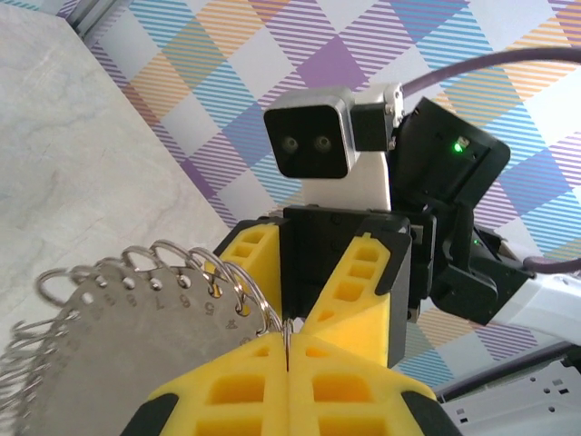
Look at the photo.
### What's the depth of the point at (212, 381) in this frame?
6.9 cm

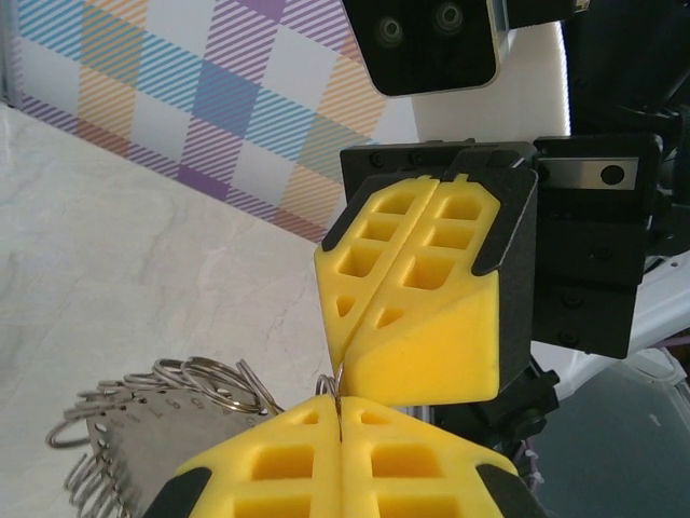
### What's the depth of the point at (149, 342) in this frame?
42.2 cm

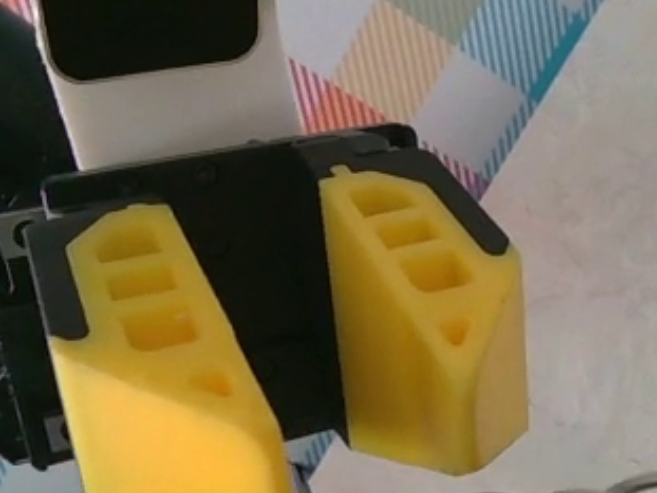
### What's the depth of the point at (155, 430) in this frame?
11.1 cm

